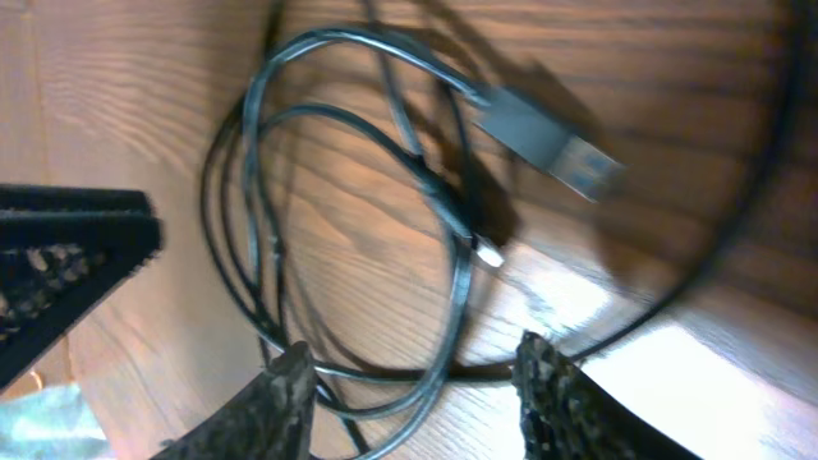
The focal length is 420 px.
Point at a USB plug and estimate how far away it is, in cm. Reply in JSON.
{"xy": [515, 122], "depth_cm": 11.7}
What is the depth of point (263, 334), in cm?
23.0
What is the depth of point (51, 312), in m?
0.140
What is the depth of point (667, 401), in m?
0.108
